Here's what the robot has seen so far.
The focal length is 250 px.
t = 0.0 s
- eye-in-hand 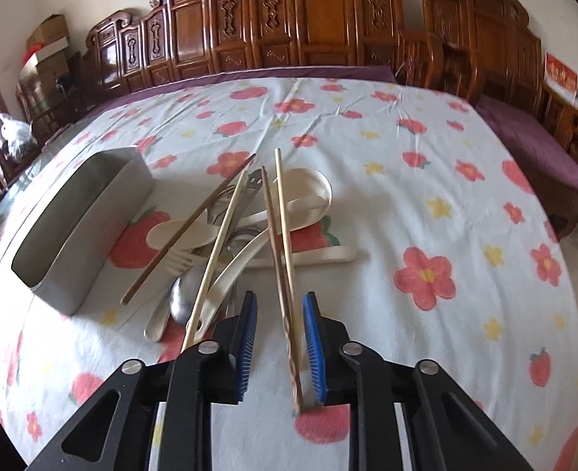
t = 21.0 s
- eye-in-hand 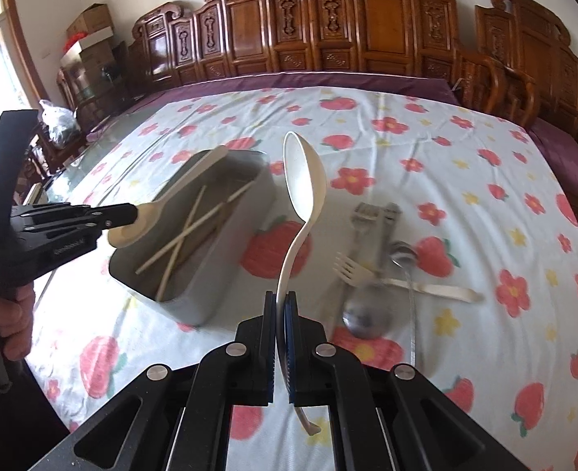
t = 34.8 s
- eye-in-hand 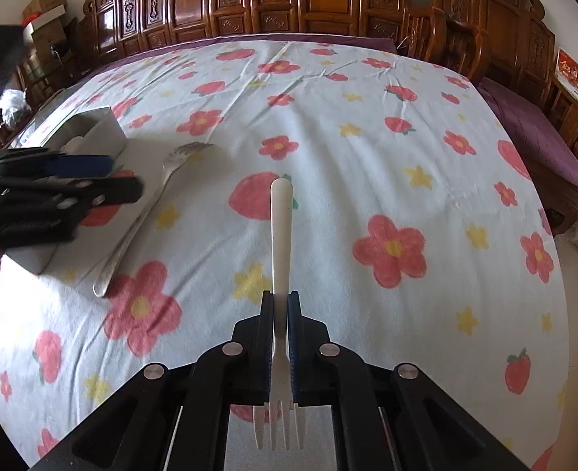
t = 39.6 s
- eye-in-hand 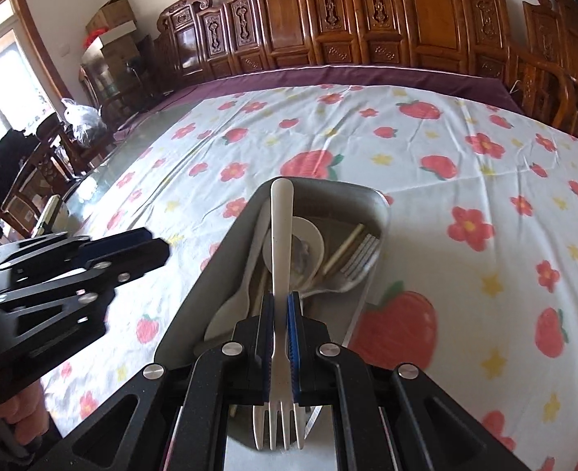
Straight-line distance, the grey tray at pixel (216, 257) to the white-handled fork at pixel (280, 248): 8.6 centimeters.
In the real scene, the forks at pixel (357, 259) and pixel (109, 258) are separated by 19.5 centimeters, point to point.
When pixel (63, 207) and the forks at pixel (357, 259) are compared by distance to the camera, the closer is the forks at pixel (357, 259).
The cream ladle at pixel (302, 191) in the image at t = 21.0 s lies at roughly 15.4 centimeters from the camera.
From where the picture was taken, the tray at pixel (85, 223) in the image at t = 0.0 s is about 18.2 centimeters away.
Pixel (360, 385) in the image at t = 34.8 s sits 6.2 centimeters from the camera.
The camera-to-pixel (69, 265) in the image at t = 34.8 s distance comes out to 16.7 centimeters.
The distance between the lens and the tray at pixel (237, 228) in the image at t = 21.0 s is 24.1 centimeters.
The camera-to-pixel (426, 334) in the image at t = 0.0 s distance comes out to 14.9 centimeters.
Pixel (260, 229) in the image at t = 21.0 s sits 28.7 centimeters from the camera.
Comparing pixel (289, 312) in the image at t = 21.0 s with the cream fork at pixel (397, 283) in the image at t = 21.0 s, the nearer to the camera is pixel (289, 312) in the image at t = 21.0 s.
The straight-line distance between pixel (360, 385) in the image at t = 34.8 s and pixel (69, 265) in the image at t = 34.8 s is 24.6 centimeters.
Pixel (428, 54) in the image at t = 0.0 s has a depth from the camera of 44.0 centimeters.
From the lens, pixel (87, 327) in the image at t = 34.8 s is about 13.8 centimeters away.
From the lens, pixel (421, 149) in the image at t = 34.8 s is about 22.4 centimeters away.
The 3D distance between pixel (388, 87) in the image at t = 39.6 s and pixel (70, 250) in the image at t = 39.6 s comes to 57.4 centimeters.
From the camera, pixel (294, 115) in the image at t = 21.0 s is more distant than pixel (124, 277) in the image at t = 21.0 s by 23.1 centimeters.
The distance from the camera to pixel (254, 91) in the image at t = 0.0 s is 46.3 centimeters.
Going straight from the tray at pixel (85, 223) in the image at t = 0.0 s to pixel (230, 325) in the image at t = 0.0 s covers 19.7 centimeters.
